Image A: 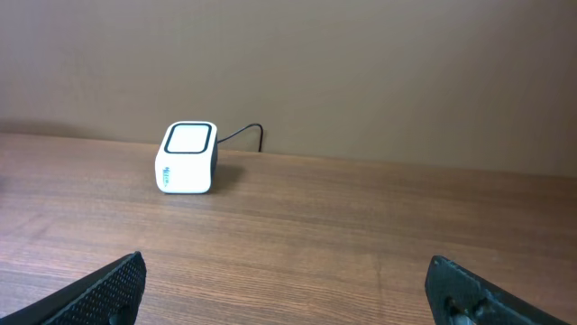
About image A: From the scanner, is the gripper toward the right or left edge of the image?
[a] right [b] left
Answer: a
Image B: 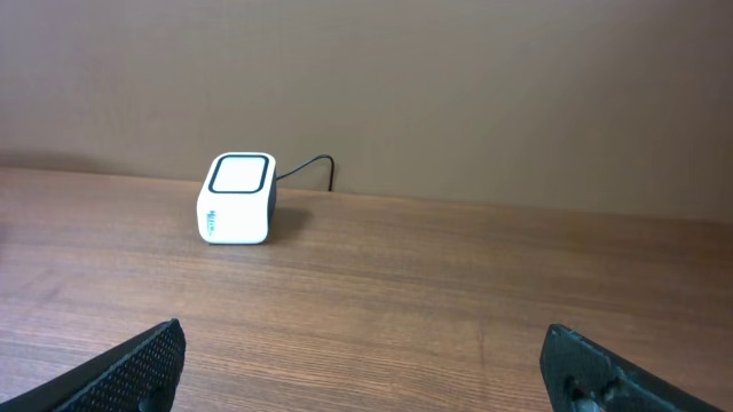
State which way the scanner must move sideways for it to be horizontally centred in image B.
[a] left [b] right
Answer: b
